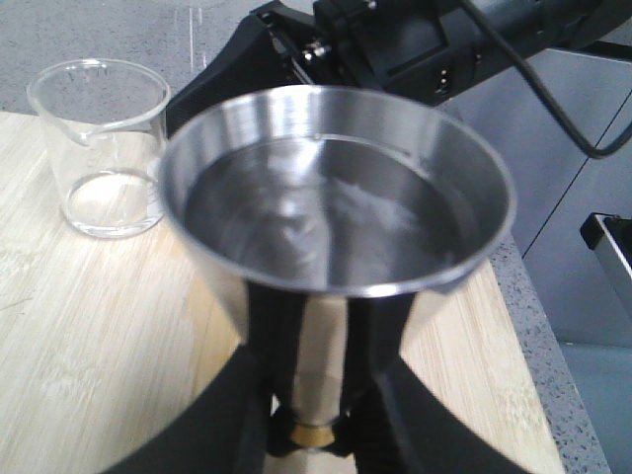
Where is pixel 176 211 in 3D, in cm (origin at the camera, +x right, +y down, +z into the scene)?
(-2.1, -0.1, 7.2)

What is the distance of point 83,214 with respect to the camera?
223 millimetres

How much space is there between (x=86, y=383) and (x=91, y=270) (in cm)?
5.4

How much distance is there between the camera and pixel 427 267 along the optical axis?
9.3 centimetres

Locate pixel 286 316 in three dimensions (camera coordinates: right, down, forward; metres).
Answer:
(-0.004, 0.012, 0.061)

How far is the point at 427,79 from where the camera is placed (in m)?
0.209

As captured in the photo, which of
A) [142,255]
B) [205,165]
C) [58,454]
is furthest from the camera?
[142,255]

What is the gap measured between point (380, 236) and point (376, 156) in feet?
0.054

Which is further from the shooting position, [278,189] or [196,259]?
[278,189]

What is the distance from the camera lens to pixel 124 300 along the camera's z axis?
0.201 metres

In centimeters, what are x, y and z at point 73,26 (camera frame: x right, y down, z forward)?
(-20.1, -15.8, 40.7)

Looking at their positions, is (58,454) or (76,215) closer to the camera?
(58,454)

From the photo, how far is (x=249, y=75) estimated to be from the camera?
231mm

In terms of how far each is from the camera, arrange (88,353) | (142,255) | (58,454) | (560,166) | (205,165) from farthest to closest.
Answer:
(560,166)
(142,255)
(88,353)
(58,454)
(205,165)

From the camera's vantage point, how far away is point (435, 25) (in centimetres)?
20.5

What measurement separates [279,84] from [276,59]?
1.3 centimetres

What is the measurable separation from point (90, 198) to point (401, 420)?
186 millimetres

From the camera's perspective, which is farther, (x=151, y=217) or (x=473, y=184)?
(x=151, y=217)

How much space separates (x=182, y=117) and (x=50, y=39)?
23.1 centimetres

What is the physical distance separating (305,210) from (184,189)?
0.028 meters

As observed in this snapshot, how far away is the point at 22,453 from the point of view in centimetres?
15.3

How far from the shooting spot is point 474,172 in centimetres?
8.5

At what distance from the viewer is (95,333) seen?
7.41 inches
